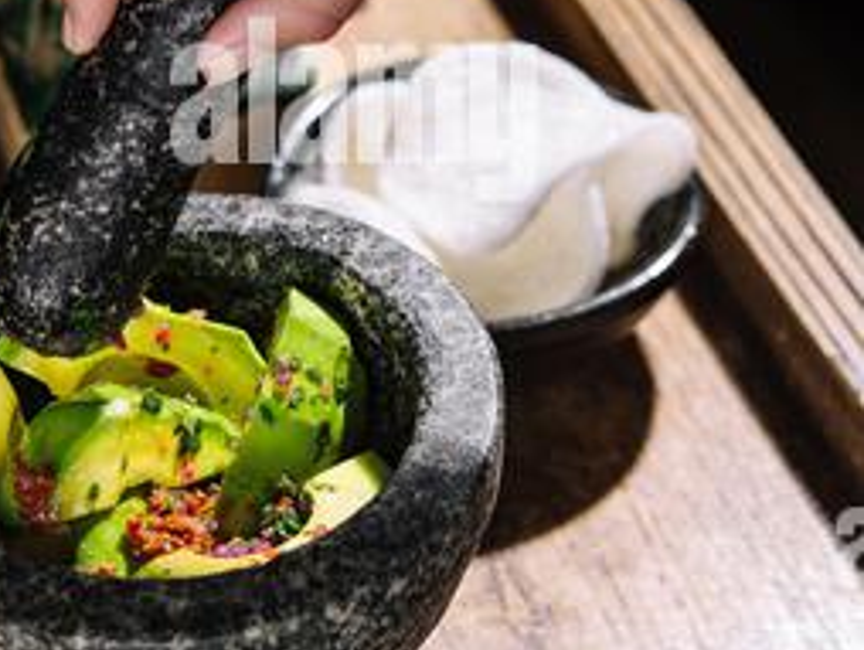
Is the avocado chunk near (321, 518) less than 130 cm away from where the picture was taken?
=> yes
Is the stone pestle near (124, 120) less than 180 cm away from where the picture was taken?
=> yes
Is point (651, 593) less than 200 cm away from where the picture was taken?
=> yes
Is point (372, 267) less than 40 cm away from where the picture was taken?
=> no
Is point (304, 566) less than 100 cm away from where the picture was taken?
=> yes
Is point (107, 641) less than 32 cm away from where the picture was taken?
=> no
